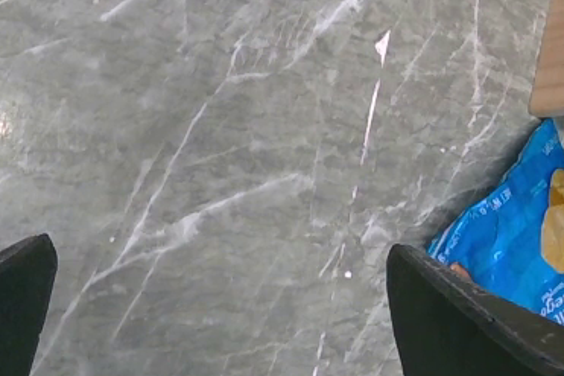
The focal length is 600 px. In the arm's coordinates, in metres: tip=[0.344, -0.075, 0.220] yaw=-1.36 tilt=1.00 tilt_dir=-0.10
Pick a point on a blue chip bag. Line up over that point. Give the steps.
Blue chip bag: pixel (528, 241)
Spot straight below the gripper: (74, 229)
Error right in the picture ≈ 0.309 m
Error up in the picture ≈ -0.008 m
Picture right, in the arm's axes = (cos(yaw), sin(yaw)) = (cos(-1.36), sin(-1.36)) = (0.209, -0.978)
Picture up, in the arm's axes = (-sin(yaw), cos(yaw)) = (0.978, 0.209)
Move = error right × picture right + error up × picture up = 0.309 × (0.209, -0.978) + (-0.008) × (0.978, 0.209) = (0.057, -0.304) m
Target = tip + move = (0.344, -0.075) + (0.057, -0.304) = (0.401, -0.379) m
Length of the move = √(0.057² + (-0.304)²) = 0.309 m
Lined up before the move (within 0.02 m)? 0.309 ≥ 0.02, so no
